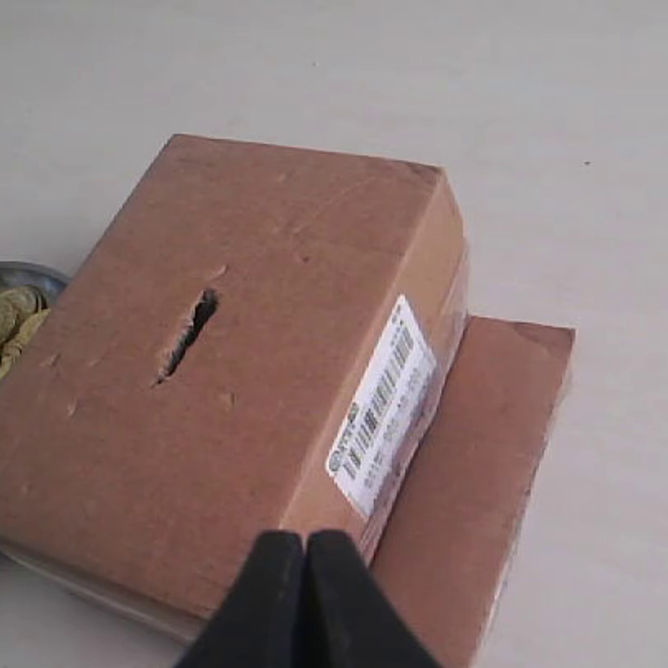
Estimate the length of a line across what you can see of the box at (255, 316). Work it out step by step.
Real size ≈ 19.5 cm
Endpoints: (113, 603), (337, 154)
Size in pixels = √((337 - 113)² + (603 - 154)²) = 502 px
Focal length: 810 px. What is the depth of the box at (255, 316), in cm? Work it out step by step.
Depth = focal length · real size / size in pixels = 810 · 19.5 / 502 = 31.5 cm
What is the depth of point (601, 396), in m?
0.368
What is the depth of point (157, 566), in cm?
25.7
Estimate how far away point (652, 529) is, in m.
0.330
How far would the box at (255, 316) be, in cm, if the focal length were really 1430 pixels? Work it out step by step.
Depth = focal length · real size / size in pixels = 1430 · 19.5 / 502 = 55.5 cm
